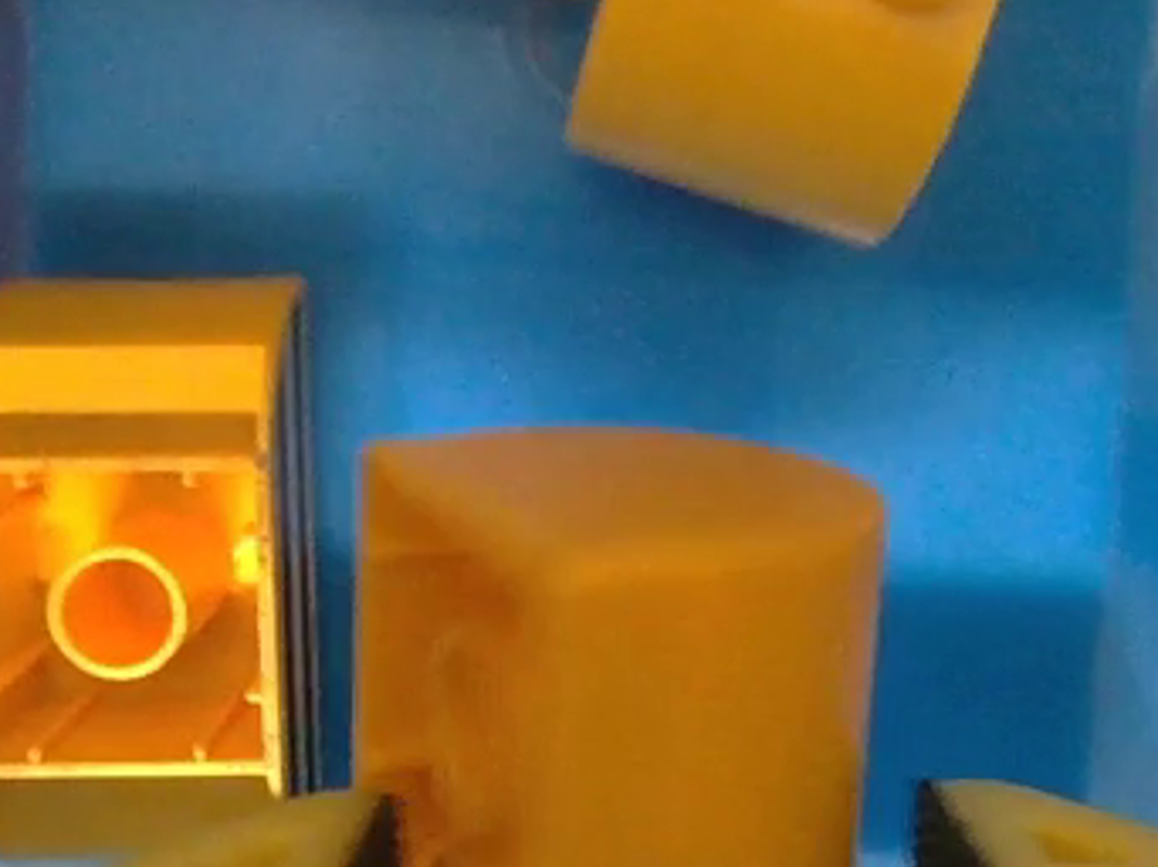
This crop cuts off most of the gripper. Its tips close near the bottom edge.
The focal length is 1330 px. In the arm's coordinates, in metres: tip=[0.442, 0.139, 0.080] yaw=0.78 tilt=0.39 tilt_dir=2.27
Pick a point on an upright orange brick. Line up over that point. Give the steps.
Upright orange brick: at (617, 719)
Spot straight below the gripper: (659, 848)
Offset right in the picture ≈ -0.003 m
Offset up in the picture ≈ 0.014 m
Picture right, in the arm's axes = (cos(yaw), sin(yaw)) = (cos(0.78), sin(0.78)) = (0.711, 0.703)
Picture up, in the arm's axes = (-sin(yaw), cos(yaw)) = (-0.703, 0.711)
Move = offset right · picture right + offset up · picture up = -0.003 · (0.711, 0.703) + 0.014 · (-0.703, 0.711) = (-0.012, 0.008) m
New position = tip + move = (0.442, 0.139) + (-0.012, 0.008) = (0.430, 0.147) m
Distance to move = √((-0.012)² + 0.008²) = 0.014 m
Lined up before the move (within 0.02 m)? 0.014 < 0.02, so yes
